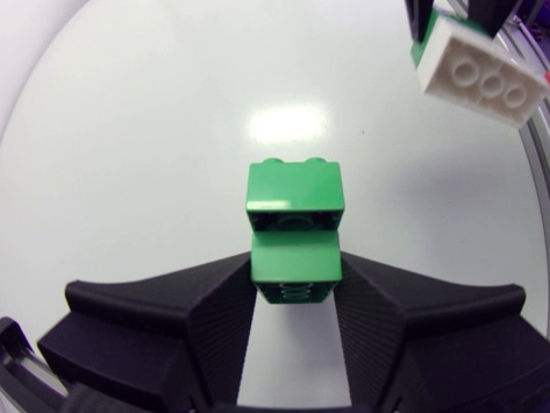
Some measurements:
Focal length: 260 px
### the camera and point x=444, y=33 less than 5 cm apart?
No

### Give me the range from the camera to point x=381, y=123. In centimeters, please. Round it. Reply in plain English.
Maybe 19 cm.

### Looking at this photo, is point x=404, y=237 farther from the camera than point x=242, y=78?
No

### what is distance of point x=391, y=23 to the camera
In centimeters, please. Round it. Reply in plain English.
It's 22 cm away.

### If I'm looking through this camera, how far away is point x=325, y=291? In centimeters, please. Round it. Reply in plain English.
It's about 11 cm away.

